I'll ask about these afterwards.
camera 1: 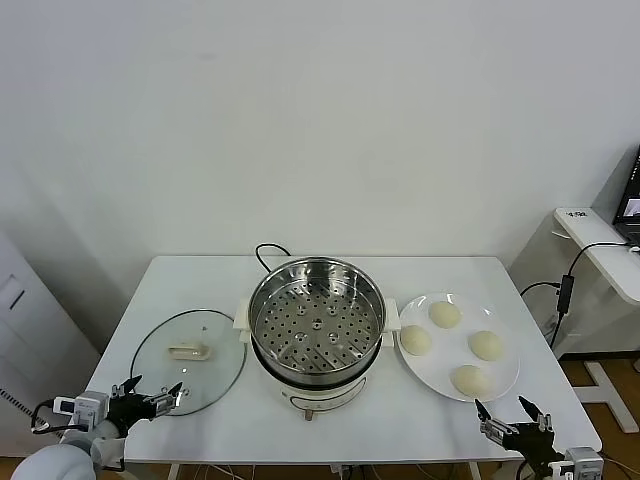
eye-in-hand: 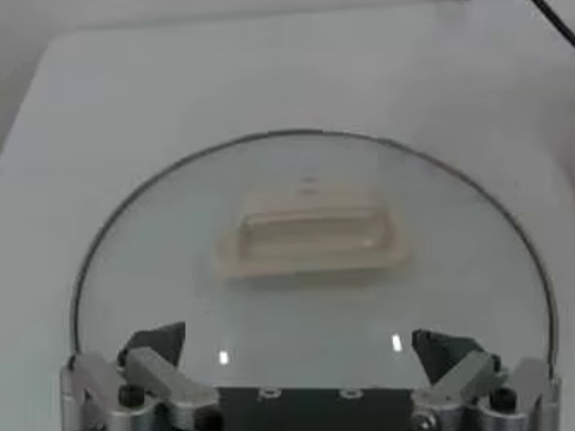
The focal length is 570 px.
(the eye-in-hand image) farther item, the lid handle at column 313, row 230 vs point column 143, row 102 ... Point column 143, row 102
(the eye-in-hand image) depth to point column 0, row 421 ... 28.8 centimeters
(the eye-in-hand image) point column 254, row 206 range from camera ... 31.4 centimeters
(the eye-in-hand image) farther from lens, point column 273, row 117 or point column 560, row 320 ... Point column 273, row 117
